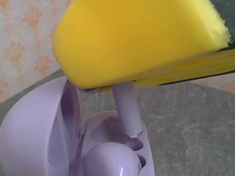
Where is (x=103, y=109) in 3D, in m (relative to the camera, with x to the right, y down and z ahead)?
(-0.030, 0.046, 0.597)

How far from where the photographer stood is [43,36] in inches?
27.58

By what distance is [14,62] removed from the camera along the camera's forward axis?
0.640 m

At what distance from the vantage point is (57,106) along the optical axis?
7.2cm

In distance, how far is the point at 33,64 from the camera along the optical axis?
69.4 cm

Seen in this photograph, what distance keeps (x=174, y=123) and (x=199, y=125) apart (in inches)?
1.86

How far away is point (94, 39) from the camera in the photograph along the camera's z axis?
6.4cm

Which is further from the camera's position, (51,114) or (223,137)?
(223,137)

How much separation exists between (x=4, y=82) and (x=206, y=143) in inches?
17.69

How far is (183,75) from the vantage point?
0.087 m

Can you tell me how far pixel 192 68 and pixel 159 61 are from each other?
1.7 centimetres

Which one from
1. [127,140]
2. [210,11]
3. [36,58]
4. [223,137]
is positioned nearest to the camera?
[210,11]

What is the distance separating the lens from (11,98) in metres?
0.647

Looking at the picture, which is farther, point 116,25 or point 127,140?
point 127,140

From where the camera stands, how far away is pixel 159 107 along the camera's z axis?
1.956ft

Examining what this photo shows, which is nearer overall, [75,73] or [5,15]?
[75,73]

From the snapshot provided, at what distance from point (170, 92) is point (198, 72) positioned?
0.574m

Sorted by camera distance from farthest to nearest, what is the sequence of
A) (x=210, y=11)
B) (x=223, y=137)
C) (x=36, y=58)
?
1. (x=36, y=58)
2. (x=223, y=137)
3. (x=210, y=11)

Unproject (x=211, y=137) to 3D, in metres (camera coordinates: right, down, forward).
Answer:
(0.172, 0.090, 0.512)

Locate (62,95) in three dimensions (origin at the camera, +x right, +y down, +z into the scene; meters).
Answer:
(-0.015, 0.002, 0.076)

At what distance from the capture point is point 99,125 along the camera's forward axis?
0.293ft

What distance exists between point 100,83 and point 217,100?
589 millimetres

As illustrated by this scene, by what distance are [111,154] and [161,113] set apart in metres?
0.518
